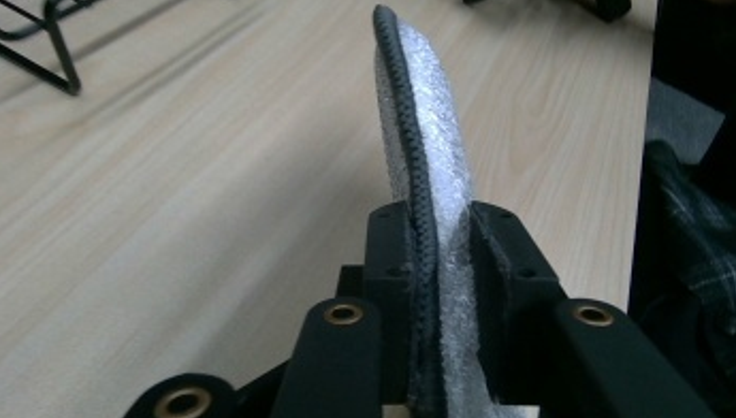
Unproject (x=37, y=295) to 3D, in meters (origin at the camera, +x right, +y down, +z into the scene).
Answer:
(-0.103, 0.027, 0.151)

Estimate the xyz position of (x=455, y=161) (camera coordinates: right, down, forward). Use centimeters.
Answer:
(2.3, -1.2, 11.8)

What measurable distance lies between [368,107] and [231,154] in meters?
0.074

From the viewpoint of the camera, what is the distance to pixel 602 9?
1.149 ft

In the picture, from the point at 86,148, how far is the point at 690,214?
0.337m

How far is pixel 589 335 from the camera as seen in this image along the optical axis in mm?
63

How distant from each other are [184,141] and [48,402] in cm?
10.4

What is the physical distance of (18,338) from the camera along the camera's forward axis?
143 mm

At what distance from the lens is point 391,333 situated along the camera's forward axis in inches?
3.08

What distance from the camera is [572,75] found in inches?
11.95

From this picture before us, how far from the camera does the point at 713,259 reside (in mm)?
252

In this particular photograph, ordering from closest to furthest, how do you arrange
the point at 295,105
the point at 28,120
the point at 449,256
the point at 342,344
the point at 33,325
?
the point at 342,344 → the point at 449,256 → the point at 33,325 → the point at 28,120 → the point at 295,105

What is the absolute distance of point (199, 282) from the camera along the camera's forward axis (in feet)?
0.542

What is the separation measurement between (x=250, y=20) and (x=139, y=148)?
0.340ft

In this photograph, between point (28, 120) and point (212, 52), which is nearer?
point (28, 120)

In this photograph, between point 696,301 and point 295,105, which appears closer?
point 295,105

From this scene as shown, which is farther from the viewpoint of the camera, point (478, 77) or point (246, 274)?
point (478, 77)

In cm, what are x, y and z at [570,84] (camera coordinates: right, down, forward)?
(13.4, -8.2, 29.7)

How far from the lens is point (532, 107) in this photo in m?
0.272

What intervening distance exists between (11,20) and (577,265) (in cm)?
27.5

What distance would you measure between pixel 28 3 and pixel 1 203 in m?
0.111

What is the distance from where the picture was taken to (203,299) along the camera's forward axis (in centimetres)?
16.2

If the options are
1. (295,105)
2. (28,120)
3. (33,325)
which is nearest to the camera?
(33,325)
